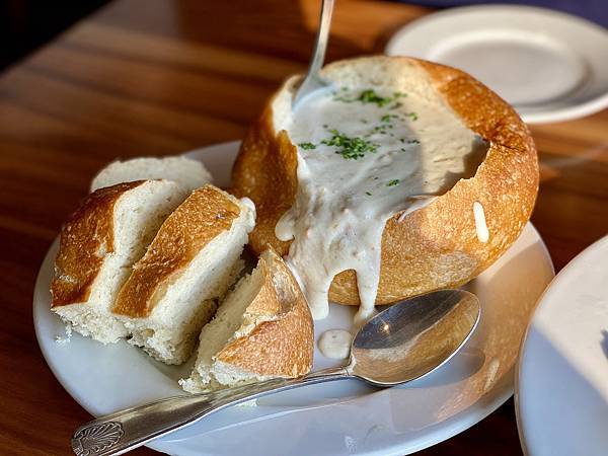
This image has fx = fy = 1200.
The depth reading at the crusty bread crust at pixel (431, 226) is 541 mm.
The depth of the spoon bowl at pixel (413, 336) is 543 mm.
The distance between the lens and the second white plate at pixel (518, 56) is 764 mm.
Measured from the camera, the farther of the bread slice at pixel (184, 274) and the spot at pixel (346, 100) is the spot at pixel (346, 100).
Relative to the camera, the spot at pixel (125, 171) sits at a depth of 611 mm.
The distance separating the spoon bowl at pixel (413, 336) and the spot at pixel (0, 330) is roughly 203 mm.
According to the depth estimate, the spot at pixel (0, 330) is 587 mm from the camera.
